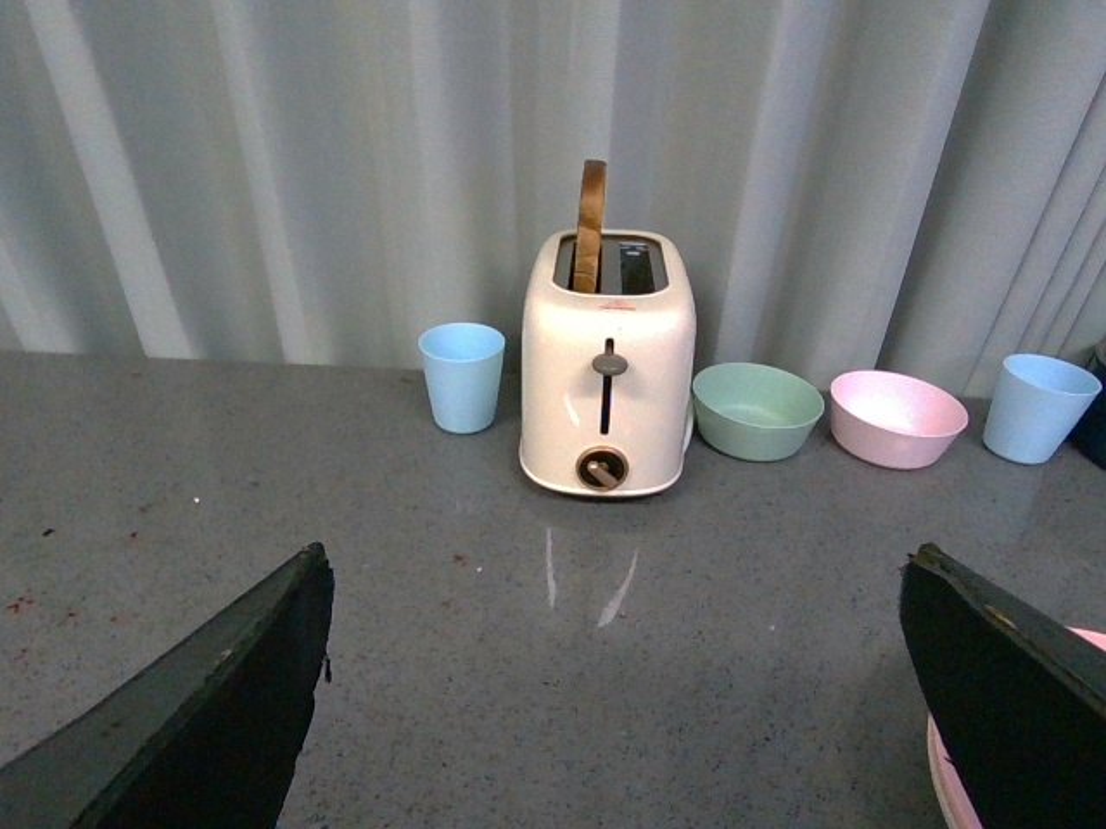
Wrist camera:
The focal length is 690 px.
Q: Give the cream toaster's coordinates in the camera frame, in millimeters, with axes x right, y down, z forward.
A: (39, -54, 475)
Q: From the gripper camera's point of view, where exactly is the light blue cup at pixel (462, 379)? Please answer with x, y, z in millimeters using the axes x right, y down, z forward.
A: (-79, -40, 606)
